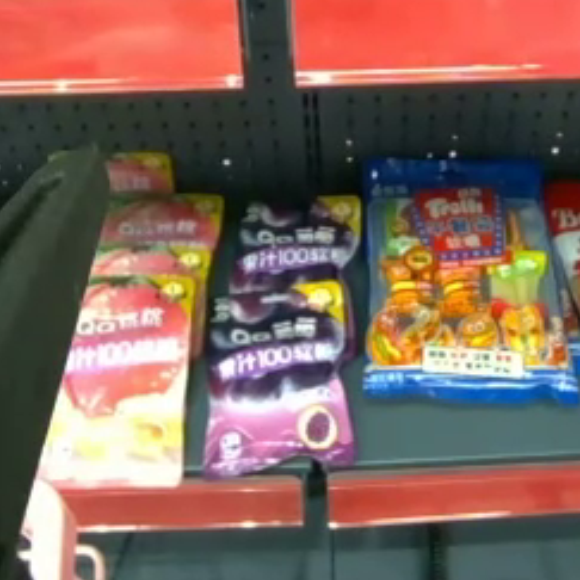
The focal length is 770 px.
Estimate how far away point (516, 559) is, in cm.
91.6
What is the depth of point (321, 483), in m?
0.562
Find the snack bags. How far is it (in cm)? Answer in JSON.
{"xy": [466, 282], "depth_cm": 63.1}
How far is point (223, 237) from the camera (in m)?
0.705
